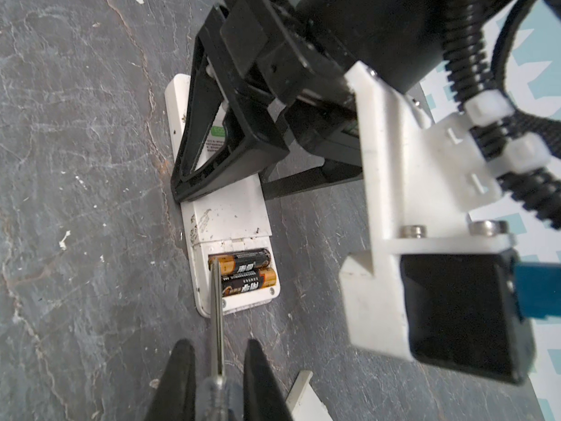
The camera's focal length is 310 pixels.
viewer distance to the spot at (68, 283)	12.1 centimeters
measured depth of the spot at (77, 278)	12.4 centimeters
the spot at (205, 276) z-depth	16.2 centimeters
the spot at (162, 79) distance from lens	18.8 centimeters
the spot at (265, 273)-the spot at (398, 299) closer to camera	the spot at (398, 299)
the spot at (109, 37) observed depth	16.6 centimeters
